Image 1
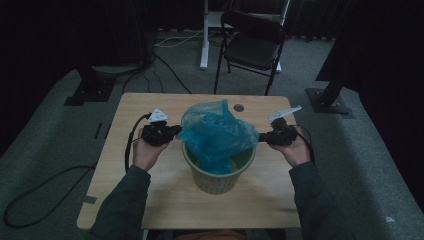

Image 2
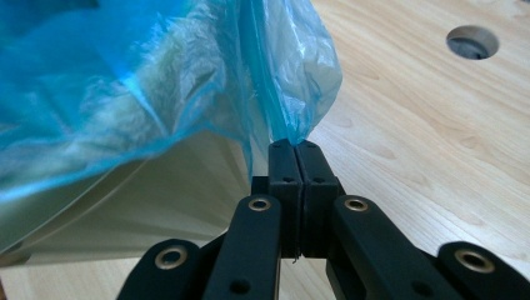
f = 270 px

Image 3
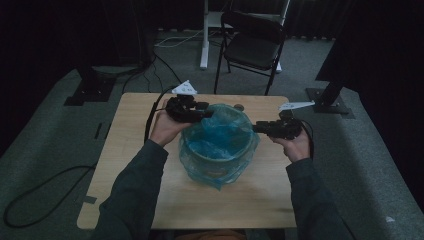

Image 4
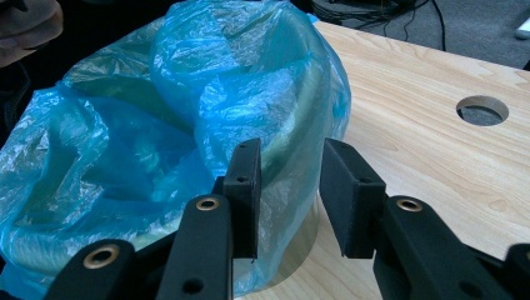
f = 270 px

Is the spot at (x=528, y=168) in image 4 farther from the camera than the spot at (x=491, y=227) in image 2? Yes
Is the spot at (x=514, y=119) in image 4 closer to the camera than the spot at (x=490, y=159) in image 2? No
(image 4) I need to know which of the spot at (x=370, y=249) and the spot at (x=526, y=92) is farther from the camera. The spot at (x=526, y=92)
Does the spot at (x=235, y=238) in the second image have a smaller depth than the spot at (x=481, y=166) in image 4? Yes
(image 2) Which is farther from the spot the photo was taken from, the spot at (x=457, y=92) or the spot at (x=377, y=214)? The spot at (x=457, y=92)
